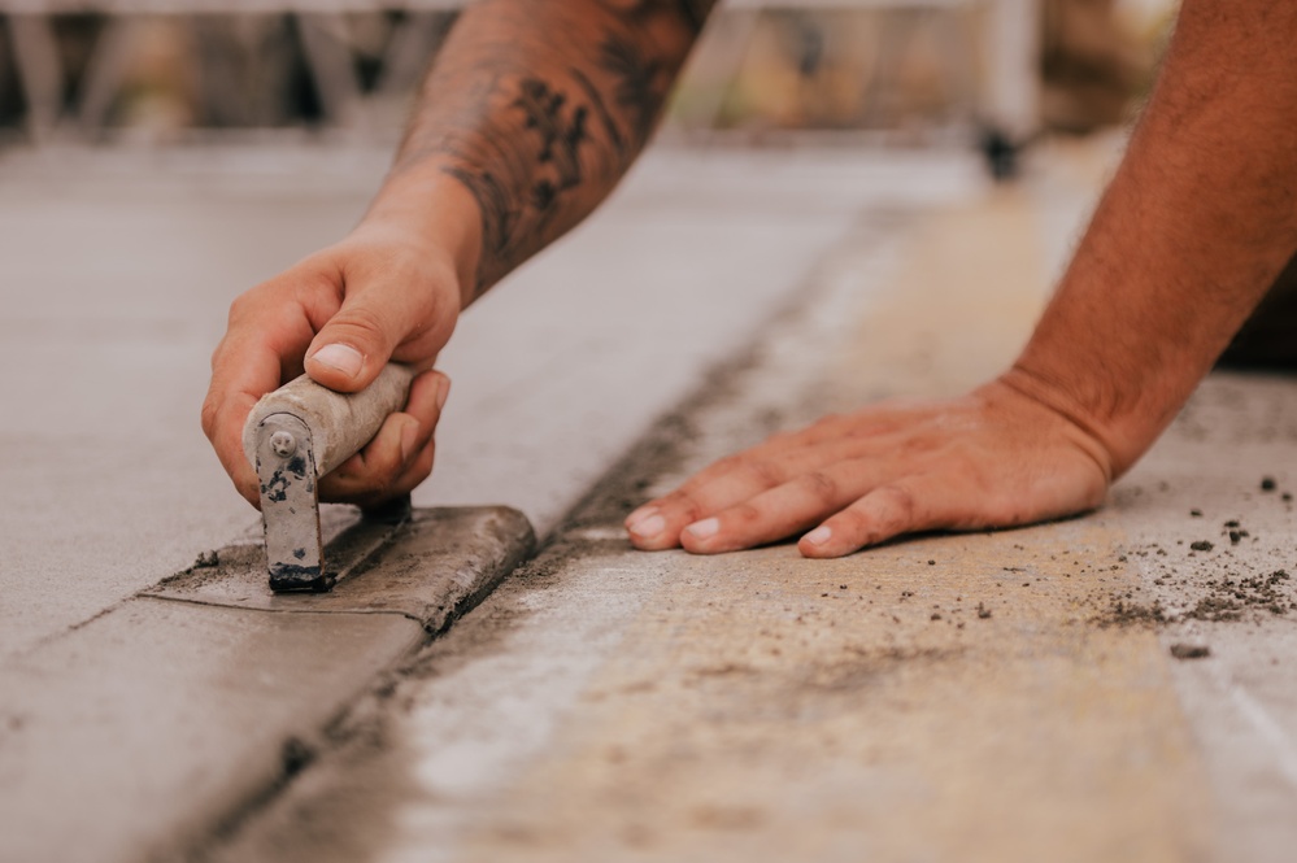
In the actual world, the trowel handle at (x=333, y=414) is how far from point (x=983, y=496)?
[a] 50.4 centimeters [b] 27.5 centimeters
b

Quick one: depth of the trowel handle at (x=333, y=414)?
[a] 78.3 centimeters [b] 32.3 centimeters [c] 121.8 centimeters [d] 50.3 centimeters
a

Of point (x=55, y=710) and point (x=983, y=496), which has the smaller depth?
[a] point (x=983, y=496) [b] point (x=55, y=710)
b

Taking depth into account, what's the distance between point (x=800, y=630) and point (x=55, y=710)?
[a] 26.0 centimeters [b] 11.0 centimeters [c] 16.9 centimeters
a

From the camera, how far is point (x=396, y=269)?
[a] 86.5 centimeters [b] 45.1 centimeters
a

